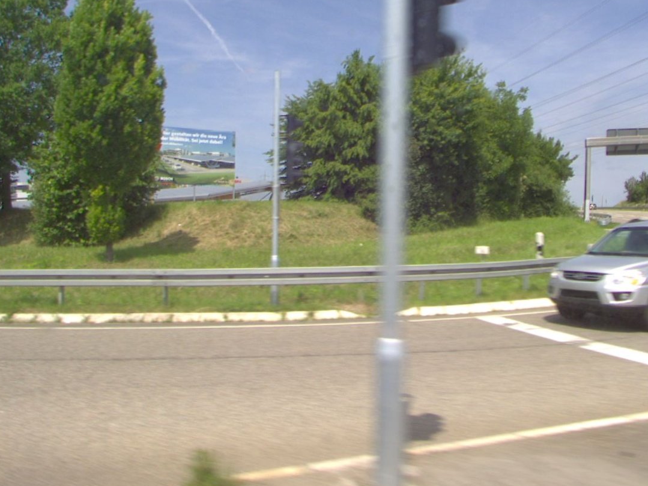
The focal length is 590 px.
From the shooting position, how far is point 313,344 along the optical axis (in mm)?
8452

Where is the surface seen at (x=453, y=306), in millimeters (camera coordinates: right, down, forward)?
(2515, 1181, 11391)

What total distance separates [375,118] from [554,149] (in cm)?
2936

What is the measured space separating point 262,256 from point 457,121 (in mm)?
15063

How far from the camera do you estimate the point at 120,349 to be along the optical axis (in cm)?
820

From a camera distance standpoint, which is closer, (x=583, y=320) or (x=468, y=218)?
(x=583, y=320)

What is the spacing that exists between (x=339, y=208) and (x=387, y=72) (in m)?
24.1

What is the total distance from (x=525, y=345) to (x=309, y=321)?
3.95 metres

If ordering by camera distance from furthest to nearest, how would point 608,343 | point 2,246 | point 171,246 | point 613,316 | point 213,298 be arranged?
point 2,246 > point 171,246 > point 213,298 > point 613,316 > point 608,343

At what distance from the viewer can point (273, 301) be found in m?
11.3

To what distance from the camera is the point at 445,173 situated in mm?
29619

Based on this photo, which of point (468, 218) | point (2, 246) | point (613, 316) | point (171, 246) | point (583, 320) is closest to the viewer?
point (613, 316)

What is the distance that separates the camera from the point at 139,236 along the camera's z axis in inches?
888

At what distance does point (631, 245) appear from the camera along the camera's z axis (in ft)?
35.9

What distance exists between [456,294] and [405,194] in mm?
10293

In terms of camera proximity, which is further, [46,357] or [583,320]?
[583,320]

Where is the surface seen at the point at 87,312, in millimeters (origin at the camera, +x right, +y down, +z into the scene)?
(-4343, 1234, 10994)

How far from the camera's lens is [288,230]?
2186cm

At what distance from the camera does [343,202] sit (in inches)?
1143

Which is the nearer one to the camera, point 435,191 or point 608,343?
point 608,343

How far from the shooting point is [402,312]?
2.85 meters

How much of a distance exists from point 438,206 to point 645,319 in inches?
825

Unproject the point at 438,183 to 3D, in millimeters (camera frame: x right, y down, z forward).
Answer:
(5668, -2827, 28937)
